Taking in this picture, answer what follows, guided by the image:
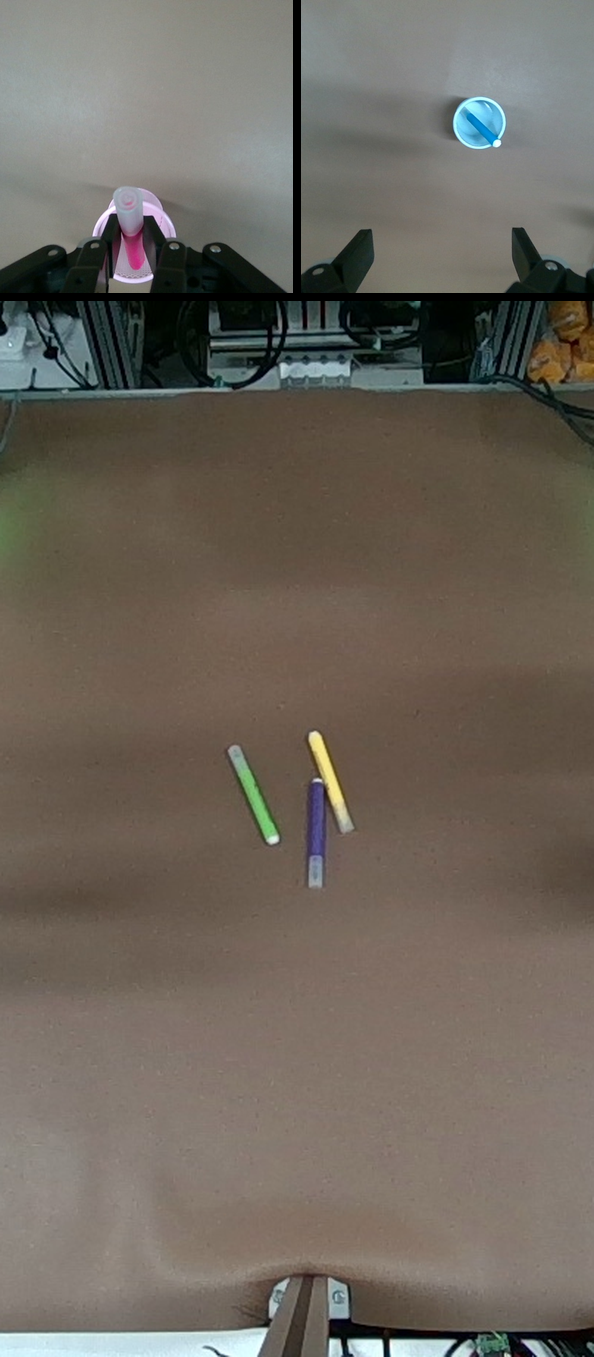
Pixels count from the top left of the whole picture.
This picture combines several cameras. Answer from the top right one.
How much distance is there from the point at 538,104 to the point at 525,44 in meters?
0.12

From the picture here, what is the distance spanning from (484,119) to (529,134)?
0.11m

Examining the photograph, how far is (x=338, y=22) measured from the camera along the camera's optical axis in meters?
0.45

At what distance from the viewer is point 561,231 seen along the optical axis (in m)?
0.56

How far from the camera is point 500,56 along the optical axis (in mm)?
467

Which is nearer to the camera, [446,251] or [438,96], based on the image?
[438,96]

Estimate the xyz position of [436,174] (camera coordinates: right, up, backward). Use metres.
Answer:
(-0.023, -0.061, -0.523)

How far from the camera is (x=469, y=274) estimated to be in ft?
1.91

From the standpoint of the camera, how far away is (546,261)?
0.11 metres

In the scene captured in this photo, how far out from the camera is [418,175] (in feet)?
1.72

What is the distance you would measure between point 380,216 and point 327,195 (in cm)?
12.5

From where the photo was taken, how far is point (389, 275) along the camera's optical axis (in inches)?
22.93

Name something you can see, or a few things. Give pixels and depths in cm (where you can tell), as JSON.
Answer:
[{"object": "cup", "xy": [465, 136]}, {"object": "marker", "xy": [480, 127], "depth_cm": 42.4}]

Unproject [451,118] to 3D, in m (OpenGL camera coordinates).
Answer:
(0.010, 0.058, -0.496)

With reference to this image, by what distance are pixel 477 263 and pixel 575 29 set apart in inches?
22.24

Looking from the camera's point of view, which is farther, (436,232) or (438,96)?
(436,232)

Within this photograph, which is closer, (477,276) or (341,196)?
(341,196)

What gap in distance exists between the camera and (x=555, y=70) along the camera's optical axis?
1.552 ft
